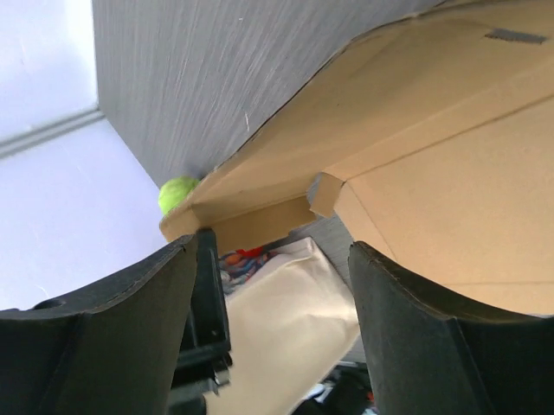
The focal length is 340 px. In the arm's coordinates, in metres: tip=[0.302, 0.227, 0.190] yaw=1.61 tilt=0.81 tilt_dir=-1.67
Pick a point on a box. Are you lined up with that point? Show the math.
Box: pixel (424, 125)
Where the gripper would land, going straight down: (447, 117)
Gap right in the picture: about -0.012 m
Gap up in the picture: about -0.011 m
Picture right, in the arm's axes = (cos(yaw), sin(yaw)) = (cos(1.61), sin(1.61)) = (-0.039, 0.999)
Picture up, in the arm's axes = (-sin(yaw), cos(yaw)) = (-0.999, -0.039)
Move = gap right * picture right + gap up * picture up = -0.012 * (-0.039, 0.999) + (-0.011) * (-0.999, -0.039) = (0.011, -0.012) m
Target = tip + move = (0.302, 0.227) + (0.011, -0.012) = (0.313, 0.215) m
Distance to move = sqrt(0.011^2 + (-0.012)^2) = 0.016 m
Lined up (within 0.02 m)? 0.016 < 0.02, so yes
